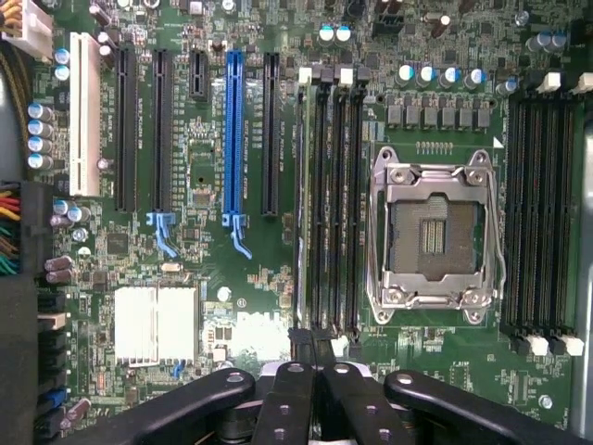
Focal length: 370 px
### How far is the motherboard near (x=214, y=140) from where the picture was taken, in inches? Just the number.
8.2

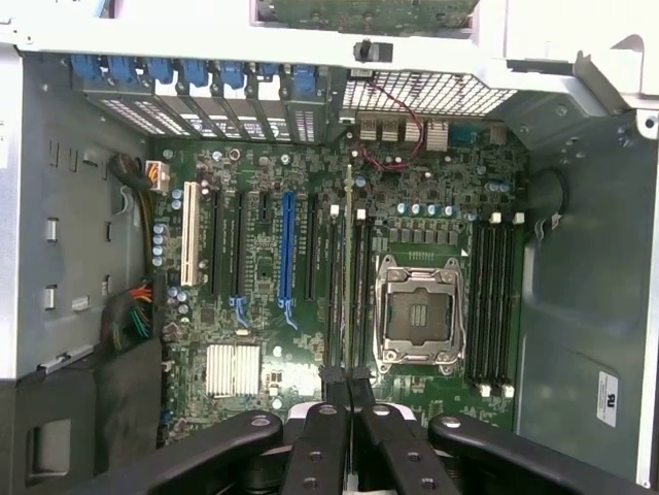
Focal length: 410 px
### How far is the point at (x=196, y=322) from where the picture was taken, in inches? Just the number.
13.8

